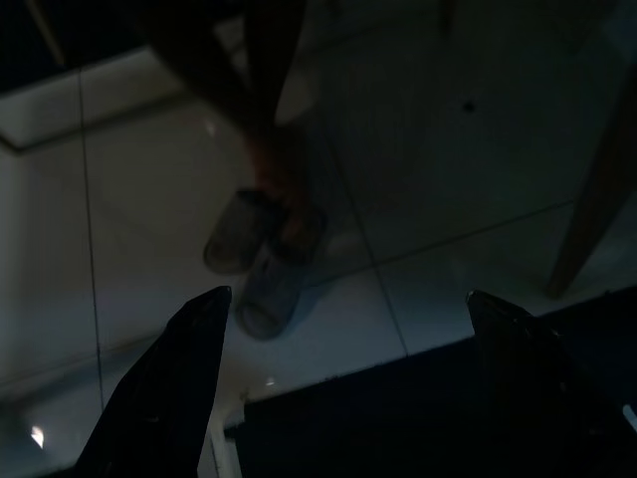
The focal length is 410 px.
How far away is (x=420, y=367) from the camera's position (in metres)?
0.676

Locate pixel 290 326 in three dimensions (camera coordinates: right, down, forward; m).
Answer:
(-0.058, 0.157, 0.719)

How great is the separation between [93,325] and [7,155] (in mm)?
489

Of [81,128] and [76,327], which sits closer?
[76,327]

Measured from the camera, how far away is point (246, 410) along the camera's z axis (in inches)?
26.58

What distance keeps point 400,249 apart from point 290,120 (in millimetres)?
380

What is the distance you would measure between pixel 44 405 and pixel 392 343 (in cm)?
61.9

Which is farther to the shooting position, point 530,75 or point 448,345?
point 530,75

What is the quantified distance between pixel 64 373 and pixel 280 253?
1.470ft

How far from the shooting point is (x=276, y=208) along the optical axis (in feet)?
2.483

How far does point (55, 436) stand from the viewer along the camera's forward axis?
0.687 meters

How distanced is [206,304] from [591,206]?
513 millimetres

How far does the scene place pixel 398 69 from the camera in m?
0.922

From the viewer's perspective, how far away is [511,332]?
9.3cm

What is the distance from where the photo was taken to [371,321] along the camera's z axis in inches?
28.06

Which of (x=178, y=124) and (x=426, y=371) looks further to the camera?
(x=178, y=124)

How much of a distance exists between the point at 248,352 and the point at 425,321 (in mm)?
313

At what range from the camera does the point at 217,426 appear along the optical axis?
0.669 m

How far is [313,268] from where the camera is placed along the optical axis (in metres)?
0.758

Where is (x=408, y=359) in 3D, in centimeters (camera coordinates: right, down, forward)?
(14.4, 20.6, 68.2)

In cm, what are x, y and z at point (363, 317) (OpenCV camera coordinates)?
(7.2, 14.1, 71.7)
